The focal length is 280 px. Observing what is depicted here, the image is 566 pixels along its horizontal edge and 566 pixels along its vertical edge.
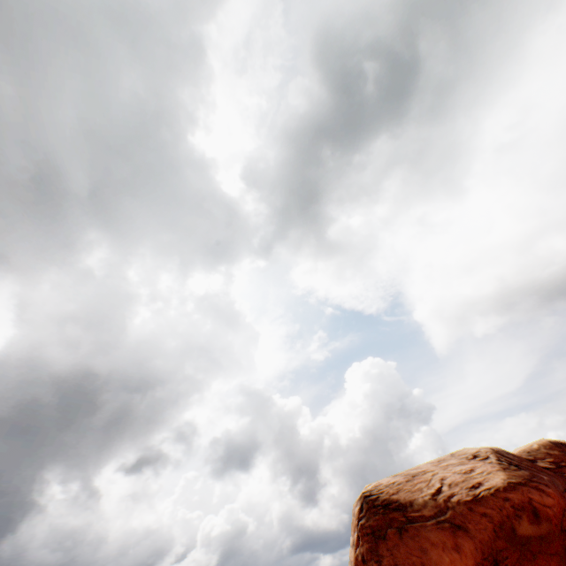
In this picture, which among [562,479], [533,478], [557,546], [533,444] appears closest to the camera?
[557,546]

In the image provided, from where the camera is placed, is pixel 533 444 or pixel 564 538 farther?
pixel 533 444

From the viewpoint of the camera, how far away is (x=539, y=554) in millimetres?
11773

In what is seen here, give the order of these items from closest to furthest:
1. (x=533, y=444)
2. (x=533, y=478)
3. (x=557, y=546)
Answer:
(x=557, y=546)
(x=533, y=478)
(x=533, y=444)

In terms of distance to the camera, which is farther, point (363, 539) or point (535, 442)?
point (535, 442)

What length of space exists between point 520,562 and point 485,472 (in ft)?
11.6

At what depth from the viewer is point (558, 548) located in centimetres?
1188

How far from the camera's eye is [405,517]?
13.6 m

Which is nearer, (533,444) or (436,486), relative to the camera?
(436,486)

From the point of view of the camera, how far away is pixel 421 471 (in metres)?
16.8

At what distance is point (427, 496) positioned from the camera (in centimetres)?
1412

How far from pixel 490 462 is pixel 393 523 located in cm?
665

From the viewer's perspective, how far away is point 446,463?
17438 millimetres

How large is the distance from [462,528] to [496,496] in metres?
2.20

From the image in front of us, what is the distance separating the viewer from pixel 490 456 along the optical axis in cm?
1641

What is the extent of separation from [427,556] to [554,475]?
10689 mm

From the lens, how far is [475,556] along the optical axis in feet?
38.3

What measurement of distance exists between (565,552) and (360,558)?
8.71 m

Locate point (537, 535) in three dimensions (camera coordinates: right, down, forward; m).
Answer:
(10.82, 10.74, 12.04)

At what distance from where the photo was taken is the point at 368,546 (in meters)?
13.8

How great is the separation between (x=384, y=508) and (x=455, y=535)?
321 cm

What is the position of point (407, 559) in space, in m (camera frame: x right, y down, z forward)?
(5.47, 12.16, 12.45)

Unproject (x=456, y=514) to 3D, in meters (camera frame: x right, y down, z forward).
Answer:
(7.87, 10.47, 12.81)
